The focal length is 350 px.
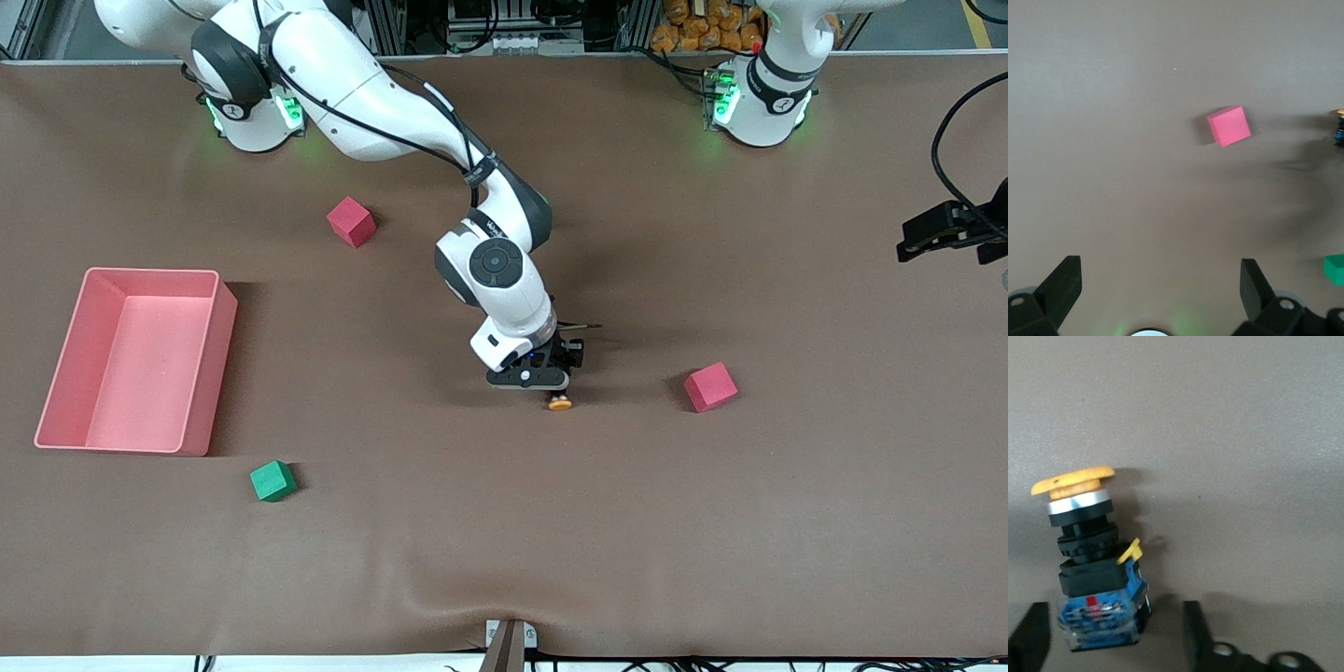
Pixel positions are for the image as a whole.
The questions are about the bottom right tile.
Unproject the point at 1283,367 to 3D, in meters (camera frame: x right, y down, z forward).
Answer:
(0.049, -0.062, 0.160)

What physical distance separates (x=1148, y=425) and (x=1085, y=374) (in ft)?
0.143

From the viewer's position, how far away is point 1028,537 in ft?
0.603

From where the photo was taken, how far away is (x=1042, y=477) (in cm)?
18.0

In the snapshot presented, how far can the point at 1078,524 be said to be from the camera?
5.80 inches

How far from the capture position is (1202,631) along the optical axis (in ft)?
0.429

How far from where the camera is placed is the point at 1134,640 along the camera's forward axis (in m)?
0.152

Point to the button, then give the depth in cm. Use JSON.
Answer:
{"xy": [1087, 559], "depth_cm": 14.8}

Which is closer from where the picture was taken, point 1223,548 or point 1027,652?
point 1027,652

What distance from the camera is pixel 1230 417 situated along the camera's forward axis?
0.540 ft

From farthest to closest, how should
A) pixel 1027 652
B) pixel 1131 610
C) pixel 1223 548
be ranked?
pixel 1223 548, pixel 1131 610, pixel 1027 652

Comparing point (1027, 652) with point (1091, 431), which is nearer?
point (1027, 652)

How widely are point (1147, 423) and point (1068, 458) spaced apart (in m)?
0.046

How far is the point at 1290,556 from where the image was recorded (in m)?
0.166

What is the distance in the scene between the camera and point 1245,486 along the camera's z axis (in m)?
0.166

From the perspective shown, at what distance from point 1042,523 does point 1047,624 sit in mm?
56

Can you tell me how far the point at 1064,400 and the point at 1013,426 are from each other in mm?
34

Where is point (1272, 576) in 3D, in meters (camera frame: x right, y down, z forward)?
(0.045, 0.033, 0.168)
